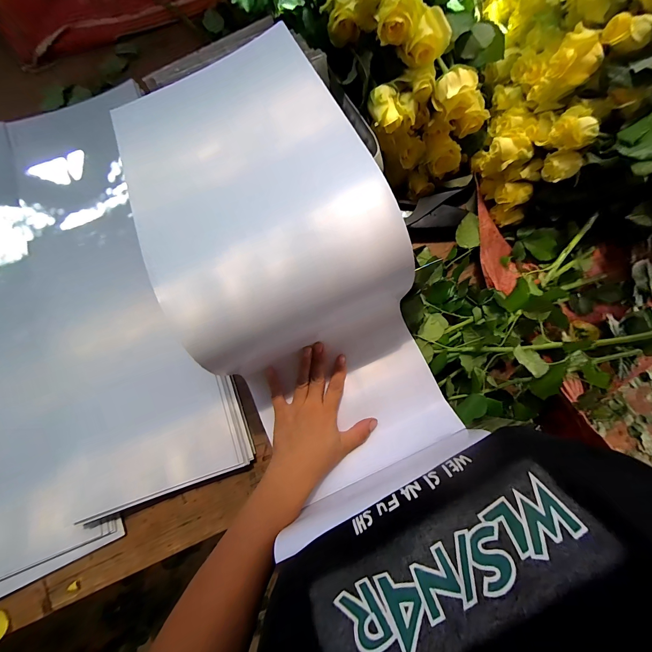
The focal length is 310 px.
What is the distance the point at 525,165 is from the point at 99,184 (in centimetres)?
60.0

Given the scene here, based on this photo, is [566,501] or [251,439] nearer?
[566,501]

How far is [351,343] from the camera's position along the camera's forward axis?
39.4 centimetres

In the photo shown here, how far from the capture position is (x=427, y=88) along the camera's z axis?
0.354 metres

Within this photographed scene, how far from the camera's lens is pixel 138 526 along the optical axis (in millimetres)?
413

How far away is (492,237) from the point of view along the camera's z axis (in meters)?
0.449

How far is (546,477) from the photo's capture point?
0.660 feet

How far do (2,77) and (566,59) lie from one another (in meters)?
0.973

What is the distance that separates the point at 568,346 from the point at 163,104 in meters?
0.519

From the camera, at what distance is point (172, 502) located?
1.349 feet

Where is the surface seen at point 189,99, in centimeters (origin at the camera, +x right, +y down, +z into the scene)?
(-14.0, -23.3, 32.0)

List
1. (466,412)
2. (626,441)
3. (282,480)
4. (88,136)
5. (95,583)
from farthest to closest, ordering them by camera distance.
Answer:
(626,441) → (88,136) → (95,583) → (466,412) → (282,480)

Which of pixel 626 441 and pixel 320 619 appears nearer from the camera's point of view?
pixel 320 619

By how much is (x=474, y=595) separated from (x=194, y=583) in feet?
0.769

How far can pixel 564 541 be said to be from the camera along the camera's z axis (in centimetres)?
17.3

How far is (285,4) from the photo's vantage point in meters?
0.408

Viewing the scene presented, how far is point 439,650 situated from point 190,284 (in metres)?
0.286

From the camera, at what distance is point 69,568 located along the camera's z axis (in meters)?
0.408

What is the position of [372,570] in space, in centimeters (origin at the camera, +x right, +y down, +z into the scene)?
(3.0, 15.9, 20.2)

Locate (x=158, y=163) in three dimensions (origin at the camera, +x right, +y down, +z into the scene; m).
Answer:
(-0.154, -0.150, 0.287)

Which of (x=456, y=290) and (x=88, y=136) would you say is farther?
(x=88, y=136)

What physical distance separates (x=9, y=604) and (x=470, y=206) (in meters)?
0.845

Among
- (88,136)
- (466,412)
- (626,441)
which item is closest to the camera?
(466,412)
